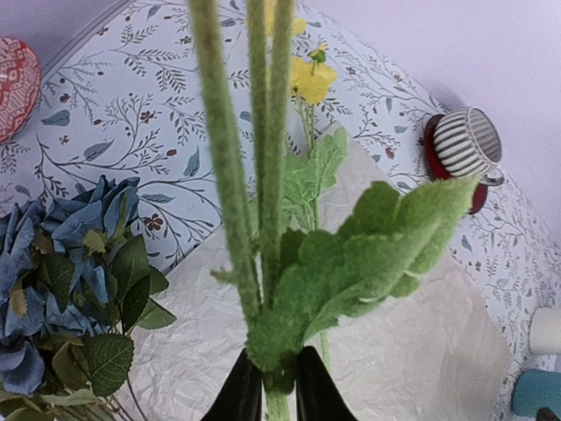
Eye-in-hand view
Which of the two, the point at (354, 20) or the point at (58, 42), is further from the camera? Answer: the point at (354, 20)
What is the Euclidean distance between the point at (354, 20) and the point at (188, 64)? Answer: 26.4 cm
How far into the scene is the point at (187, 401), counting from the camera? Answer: 21.5 cm
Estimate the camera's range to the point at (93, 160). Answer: 23.9 cm
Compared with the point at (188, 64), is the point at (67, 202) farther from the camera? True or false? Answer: false
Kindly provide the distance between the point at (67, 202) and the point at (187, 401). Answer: 19.1 cm
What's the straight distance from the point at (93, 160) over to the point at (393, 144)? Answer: 35.0 cm
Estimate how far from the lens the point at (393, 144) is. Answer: 36.9 cm
